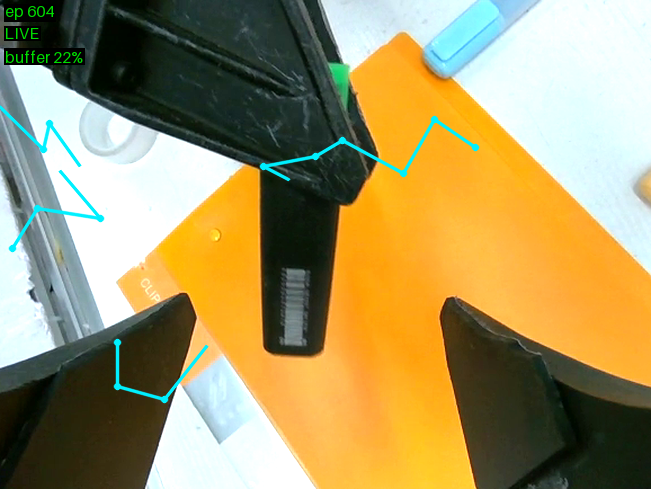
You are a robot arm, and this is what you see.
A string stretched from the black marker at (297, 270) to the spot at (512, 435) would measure 8.1 cm.
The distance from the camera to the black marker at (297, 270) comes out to 14.8 cm.
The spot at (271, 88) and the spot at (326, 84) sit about 1.5 cm from each other.
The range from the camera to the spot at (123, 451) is 10.3 cm.
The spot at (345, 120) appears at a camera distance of 12.8 cm.
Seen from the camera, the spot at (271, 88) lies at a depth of 12.5 cm.
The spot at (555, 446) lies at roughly 7.4 cm from the camera.
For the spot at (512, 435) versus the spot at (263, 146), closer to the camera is the spot at (512, 435).
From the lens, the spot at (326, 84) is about 12.5 cm away.
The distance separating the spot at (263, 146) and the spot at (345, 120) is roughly 2.5 cm.
